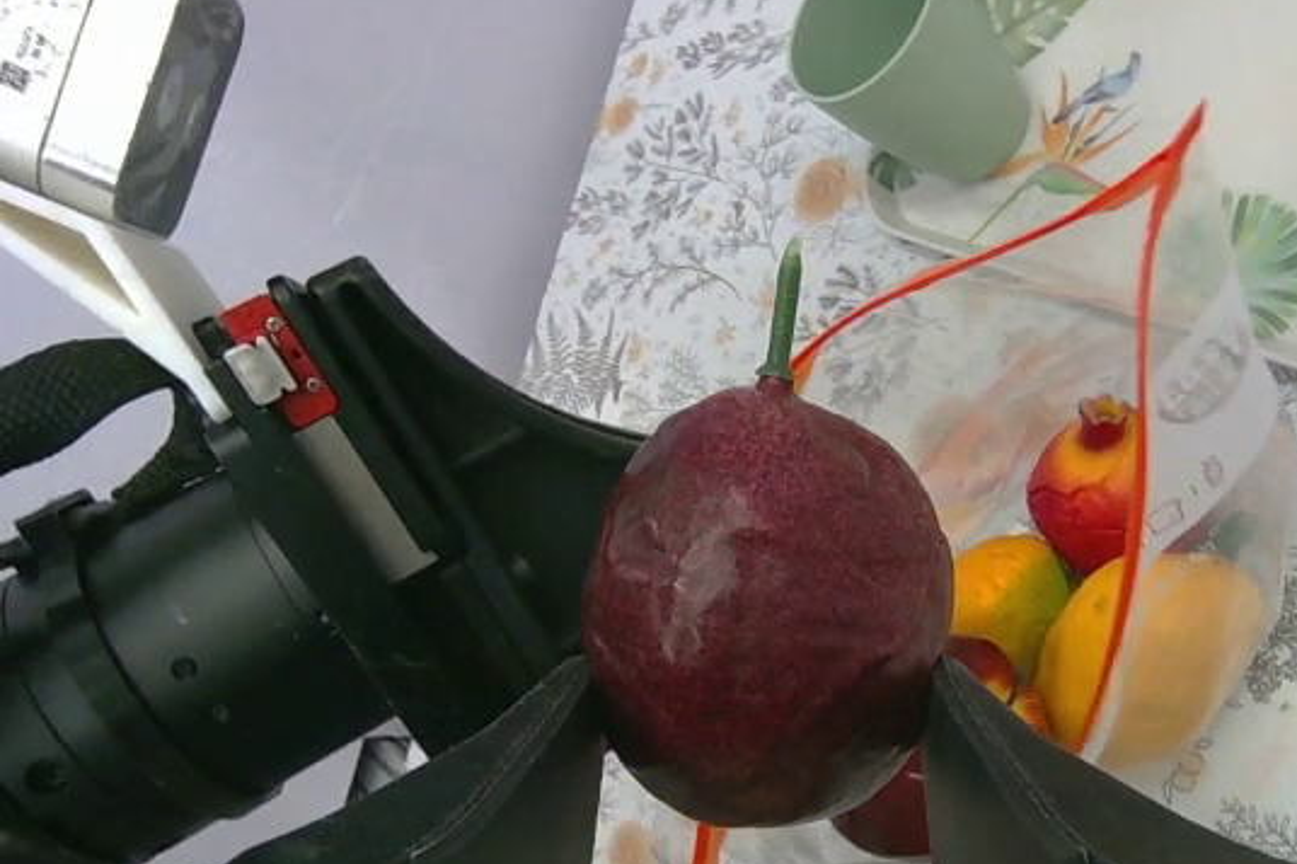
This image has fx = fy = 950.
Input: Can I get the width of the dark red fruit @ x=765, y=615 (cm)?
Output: Roughly 5.7 cm
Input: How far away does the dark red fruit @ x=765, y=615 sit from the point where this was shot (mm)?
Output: Roughly 120 mm
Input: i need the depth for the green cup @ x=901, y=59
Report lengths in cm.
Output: Roughly 38.0 cm
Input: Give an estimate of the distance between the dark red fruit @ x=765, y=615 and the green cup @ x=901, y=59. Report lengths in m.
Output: Roughly 0.338 m
